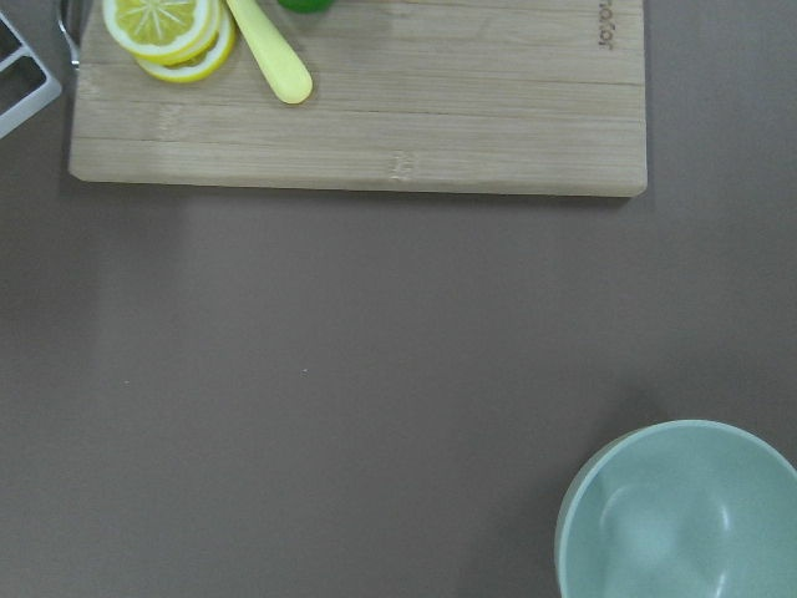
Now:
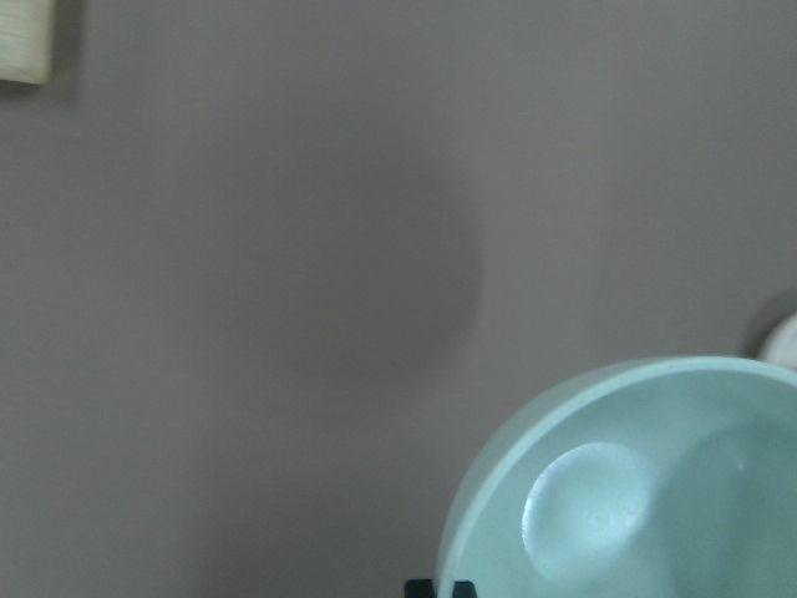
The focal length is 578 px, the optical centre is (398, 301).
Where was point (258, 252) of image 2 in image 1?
[765, 301]
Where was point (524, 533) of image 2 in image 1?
out of view
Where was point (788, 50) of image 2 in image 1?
out of view
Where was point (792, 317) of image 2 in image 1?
out of view
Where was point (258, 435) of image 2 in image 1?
[778, 443]
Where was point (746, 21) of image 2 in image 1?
out of view
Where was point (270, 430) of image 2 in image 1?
[787, 438]
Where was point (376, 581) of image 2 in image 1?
out of view
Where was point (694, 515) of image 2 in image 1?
out of view
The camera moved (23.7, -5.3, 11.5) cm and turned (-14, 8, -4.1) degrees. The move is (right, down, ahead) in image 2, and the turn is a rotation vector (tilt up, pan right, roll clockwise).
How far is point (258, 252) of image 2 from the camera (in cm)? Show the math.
Same point in image 1: (765, 301)
Lens distortion: small
With the camera's turn undone = (765, 301) rotated by (14, -8, 4.1) degrees = (671, 185)
Parallax in x = 671 - 258 = 413 px
Pixels from centre = 671 - 398 = 273 px
Depth = (focal length * move right - pixels from centre * move ahead) / parallax = (578 * 23.7 - 273 * 11.5) / 413 = (13698.6 - 3139.5) / 413 = 10559.1 / 413 = 25.6 cm
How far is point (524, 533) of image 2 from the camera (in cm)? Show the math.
Same point in image 1: out of view, so can't triangulate
Estimated depth ≈ 20.3 cm
